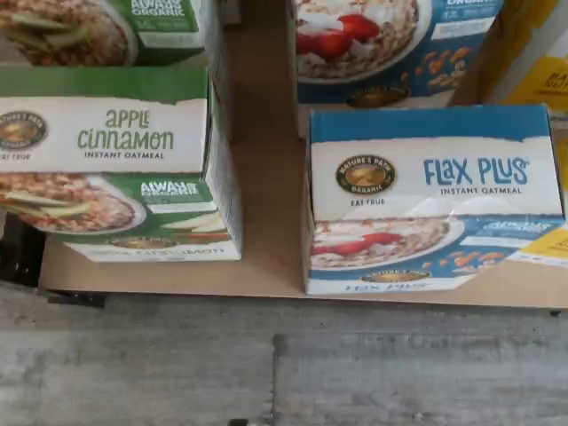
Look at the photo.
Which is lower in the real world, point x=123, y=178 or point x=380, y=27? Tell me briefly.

Point x=380, y=27 is lower.

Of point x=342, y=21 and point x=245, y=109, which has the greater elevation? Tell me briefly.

Point x=342, y=21 is higher.

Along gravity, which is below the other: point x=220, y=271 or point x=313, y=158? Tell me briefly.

Point x=220, y=271 is lower.

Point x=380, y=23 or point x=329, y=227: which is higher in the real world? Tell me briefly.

Point x=329, y=227 is higher.

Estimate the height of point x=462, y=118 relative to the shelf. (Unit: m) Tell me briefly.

Its height is 0.20 m.

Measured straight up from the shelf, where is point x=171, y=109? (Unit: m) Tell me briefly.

Its height is 0.20 m.

